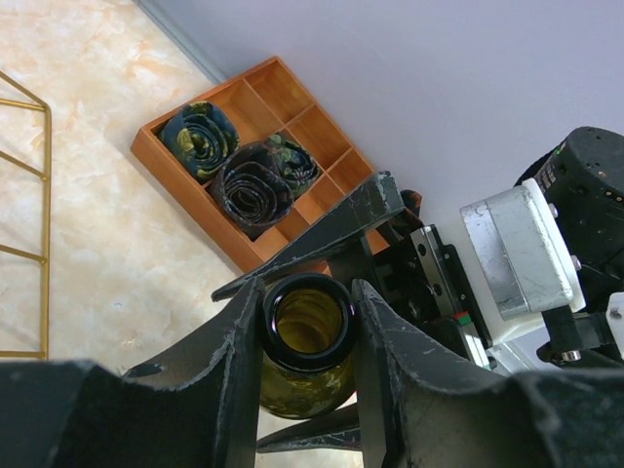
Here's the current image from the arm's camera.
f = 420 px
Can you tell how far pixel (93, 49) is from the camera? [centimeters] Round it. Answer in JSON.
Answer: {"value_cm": 50}
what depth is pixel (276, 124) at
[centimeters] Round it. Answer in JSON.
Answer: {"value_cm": 57}
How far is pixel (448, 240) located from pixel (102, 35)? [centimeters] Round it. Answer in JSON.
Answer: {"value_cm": 51}
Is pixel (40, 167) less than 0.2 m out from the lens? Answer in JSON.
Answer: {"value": false}
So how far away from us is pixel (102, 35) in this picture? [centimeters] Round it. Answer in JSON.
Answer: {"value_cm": 51}
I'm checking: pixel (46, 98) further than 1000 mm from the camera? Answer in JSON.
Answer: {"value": false}
